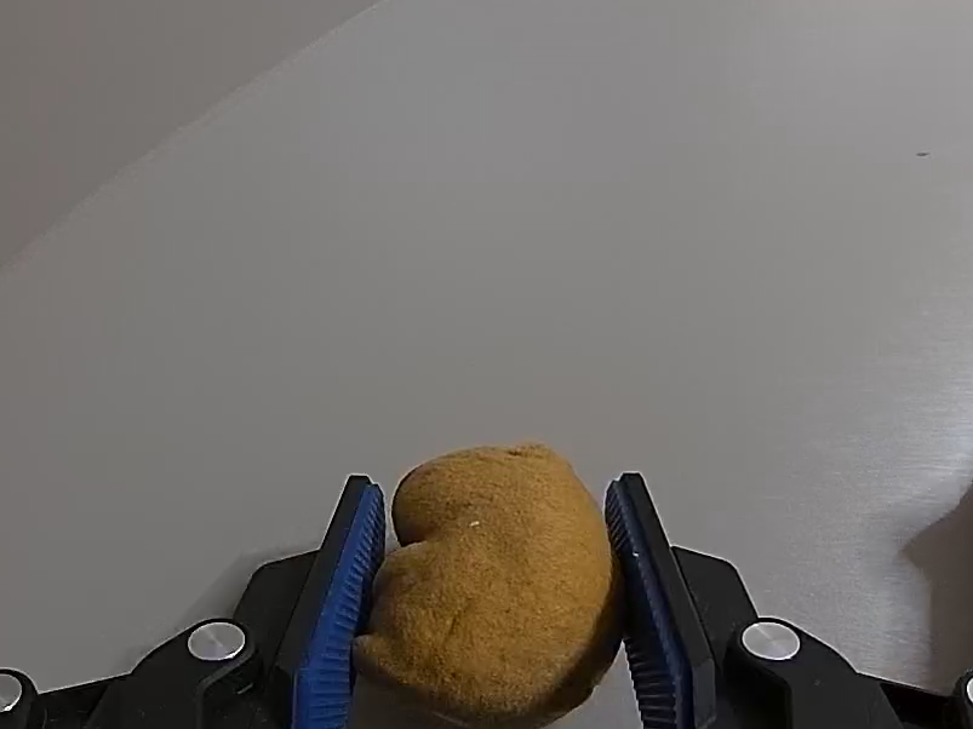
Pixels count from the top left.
For the yellow plush near (497, 597), the width is 0.032 metres.
